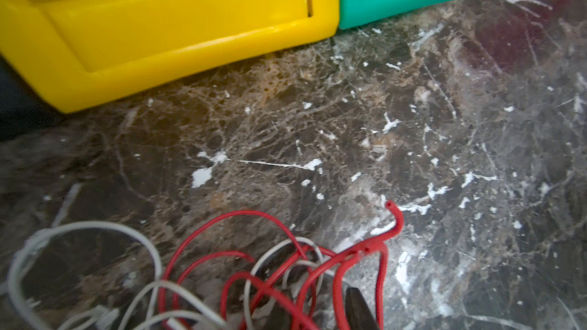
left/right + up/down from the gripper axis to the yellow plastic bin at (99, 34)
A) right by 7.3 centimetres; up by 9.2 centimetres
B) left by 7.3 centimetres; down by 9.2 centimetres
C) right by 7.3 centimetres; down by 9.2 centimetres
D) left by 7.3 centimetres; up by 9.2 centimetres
D

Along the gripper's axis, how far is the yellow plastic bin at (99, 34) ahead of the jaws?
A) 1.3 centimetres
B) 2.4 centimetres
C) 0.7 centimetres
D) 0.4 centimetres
B

